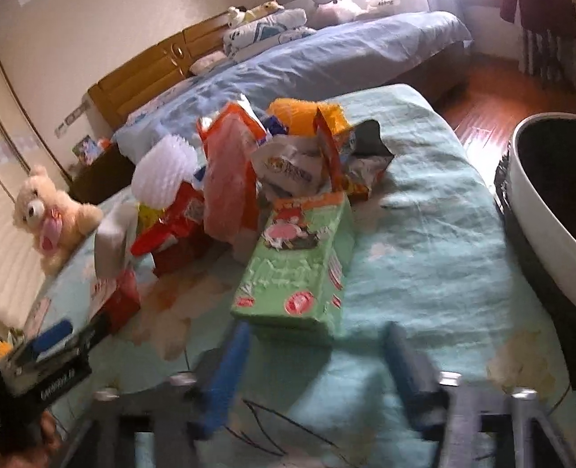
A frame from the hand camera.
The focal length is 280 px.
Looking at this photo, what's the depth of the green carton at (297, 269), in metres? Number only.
0.135
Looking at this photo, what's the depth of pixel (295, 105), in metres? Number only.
0.244
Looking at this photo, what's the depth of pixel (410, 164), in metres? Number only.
0.205
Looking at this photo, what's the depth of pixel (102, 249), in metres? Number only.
0.201
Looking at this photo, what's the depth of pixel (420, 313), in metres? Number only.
0.123
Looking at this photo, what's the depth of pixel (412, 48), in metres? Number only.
0.864
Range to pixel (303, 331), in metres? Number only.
0.125
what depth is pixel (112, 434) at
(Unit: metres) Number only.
0.048
